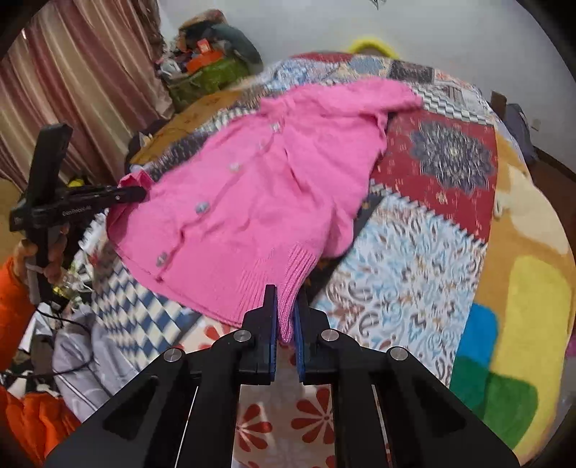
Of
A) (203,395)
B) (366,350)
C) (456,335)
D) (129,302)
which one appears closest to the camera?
(203,395)

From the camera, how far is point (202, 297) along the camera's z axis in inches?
5.59

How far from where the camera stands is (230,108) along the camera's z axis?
59.6 centimetres

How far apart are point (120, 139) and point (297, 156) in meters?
1.706

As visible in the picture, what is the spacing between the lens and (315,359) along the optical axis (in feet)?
0.224

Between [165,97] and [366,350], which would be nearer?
[366,350]

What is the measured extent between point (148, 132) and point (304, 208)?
1.195 metres

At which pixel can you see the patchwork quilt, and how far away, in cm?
(414, 251), 15.5 cm

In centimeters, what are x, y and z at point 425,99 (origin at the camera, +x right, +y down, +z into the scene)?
(25.1, -24.3, 26.8)

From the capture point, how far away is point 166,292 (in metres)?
0.154

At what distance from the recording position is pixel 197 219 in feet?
0.589

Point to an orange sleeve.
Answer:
(14, 299)

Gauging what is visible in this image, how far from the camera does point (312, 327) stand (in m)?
0.084

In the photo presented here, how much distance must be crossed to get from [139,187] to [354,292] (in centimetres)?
25.9

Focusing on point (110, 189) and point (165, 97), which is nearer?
point (110, 189)

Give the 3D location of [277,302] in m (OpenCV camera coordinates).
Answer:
(-0.002, 0.031, 0.106)

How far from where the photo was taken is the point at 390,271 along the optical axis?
146mm

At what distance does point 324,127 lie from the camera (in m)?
0.261

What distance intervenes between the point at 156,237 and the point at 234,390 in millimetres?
171
